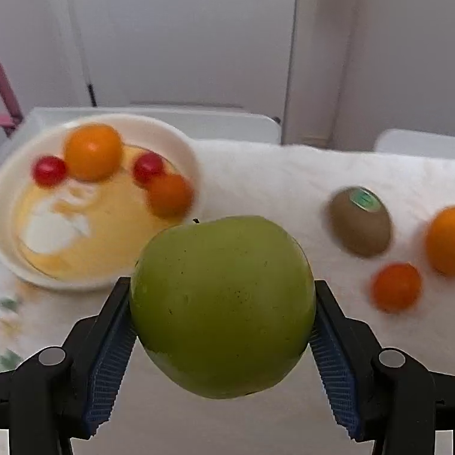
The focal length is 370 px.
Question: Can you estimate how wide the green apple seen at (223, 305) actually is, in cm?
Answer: It's about 4.9 cm across.

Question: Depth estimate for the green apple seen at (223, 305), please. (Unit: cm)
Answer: I'd estimate 8.5 cm.

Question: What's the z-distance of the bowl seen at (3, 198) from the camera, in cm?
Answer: Around 29.4 cm.

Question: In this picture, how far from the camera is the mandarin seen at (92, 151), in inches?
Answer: About 12.1 in.

